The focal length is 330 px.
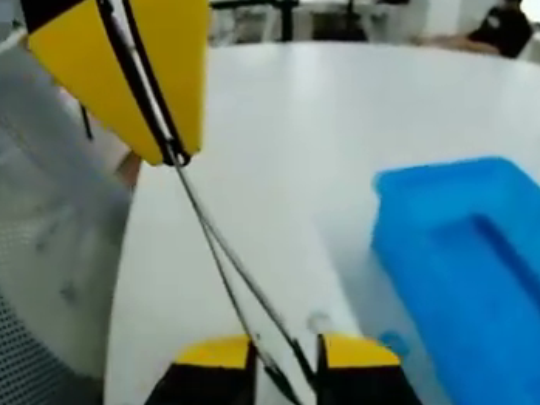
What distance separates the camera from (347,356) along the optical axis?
86 mm

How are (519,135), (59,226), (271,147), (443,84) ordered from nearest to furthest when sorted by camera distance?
(59,226) → (271,147) → (519,135) → (443,84)

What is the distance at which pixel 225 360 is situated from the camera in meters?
0.081

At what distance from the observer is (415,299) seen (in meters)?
0.160

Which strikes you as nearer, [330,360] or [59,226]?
[330,360]

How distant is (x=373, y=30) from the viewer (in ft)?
6.486

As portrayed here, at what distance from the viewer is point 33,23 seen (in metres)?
0.055

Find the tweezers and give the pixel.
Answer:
[226, 249]

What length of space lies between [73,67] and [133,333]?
0.149 metres

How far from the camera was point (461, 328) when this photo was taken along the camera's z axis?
0.119 metres

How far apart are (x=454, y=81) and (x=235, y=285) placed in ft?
1.797

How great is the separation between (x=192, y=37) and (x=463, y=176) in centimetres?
20.2

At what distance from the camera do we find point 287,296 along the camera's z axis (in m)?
0.186

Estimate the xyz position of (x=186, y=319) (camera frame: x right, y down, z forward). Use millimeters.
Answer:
(-47, 66, 173)

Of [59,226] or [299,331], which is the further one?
[59,226]

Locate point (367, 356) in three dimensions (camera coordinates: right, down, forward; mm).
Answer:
(27, 45, 85)

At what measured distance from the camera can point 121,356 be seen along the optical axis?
0.151 metres

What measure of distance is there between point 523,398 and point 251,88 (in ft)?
1.480
